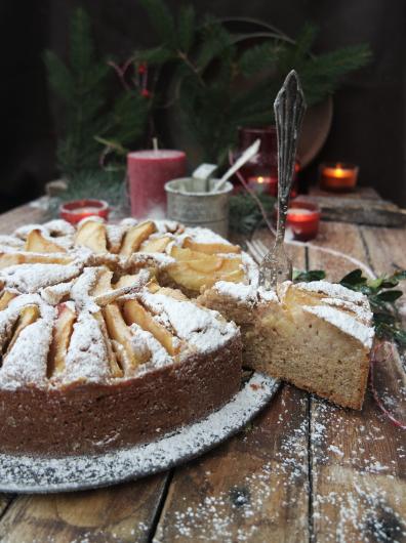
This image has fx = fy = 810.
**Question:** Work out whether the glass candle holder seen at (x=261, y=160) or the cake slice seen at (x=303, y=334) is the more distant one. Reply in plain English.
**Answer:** The glass candle holder is deeper.

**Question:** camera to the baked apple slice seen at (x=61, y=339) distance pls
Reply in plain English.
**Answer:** Roughly 533 mm.

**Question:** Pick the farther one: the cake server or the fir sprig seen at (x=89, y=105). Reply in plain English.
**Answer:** The fir sprig sits farther back.

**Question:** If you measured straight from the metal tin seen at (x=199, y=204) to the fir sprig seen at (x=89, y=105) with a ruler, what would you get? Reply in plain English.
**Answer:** The distance is about 275 mm.

